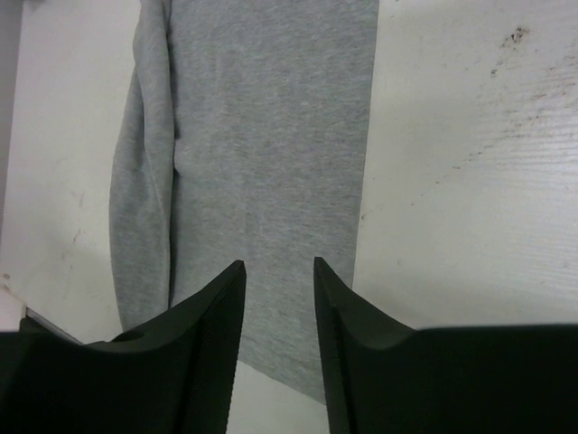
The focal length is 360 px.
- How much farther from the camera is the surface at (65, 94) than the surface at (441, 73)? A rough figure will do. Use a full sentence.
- In this image, the surface at (65, 94) is behind the surface at (441, 73) by roughly 29 centimetres.
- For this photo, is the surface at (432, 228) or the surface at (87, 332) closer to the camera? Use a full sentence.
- Of the surface at (432, 228) and the surface at (87, 332), the shallower in depth is the surface at (432, 228).
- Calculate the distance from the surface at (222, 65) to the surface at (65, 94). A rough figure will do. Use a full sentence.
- The distance from the surface at (222, 65) to the surface at (65, 94) is 31 centimetres.
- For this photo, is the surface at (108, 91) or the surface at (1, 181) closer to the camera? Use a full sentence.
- Of the surface at (108, 91) and the surface at (1, 181), the lower depth value goes to the surface at (108, 91).
